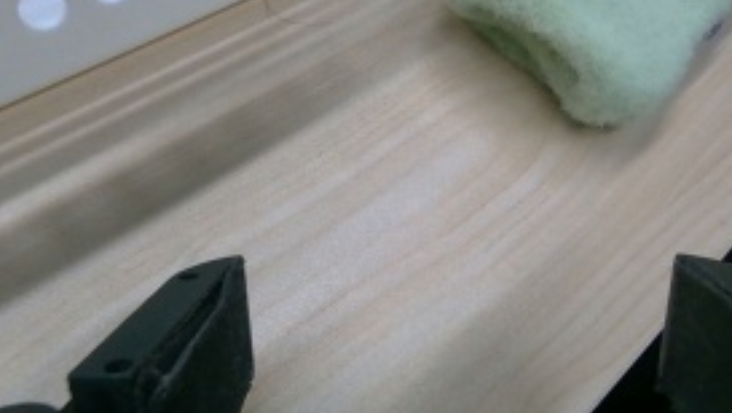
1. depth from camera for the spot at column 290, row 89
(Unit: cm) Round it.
15 cm.
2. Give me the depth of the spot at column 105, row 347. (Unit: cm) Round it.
7 cm.
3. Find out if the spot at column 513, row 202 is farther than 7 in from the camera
No.
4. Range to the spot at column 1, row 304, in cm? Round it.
11 cm.
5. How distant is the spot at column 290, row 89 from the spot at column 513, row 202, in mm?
63 mm.
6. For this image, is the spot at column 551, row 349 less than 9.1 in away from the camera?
Yes.
